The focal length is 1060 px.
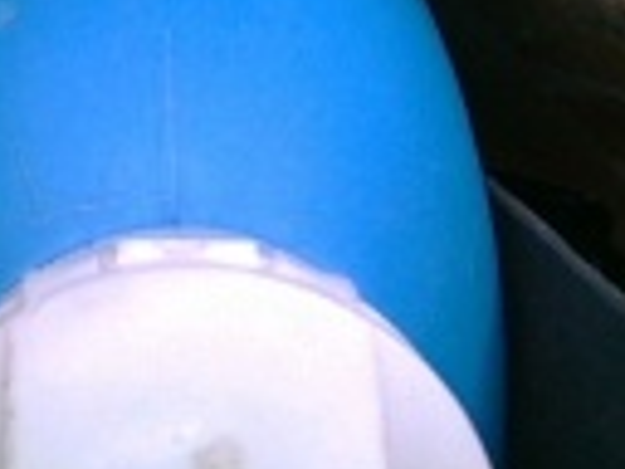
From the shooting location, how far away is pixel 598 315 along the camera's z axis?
0.09m

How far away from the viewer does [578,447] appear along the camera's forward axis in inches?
3.59

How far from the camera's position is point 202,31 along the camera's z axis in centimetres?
8.3

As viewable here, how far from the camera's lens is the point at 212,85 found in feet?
0.26

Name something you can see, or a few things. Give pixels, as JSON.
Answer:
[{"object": "white ribbed cap", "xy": [178, 300]}]

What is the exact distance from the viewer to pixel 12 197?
0.08 m
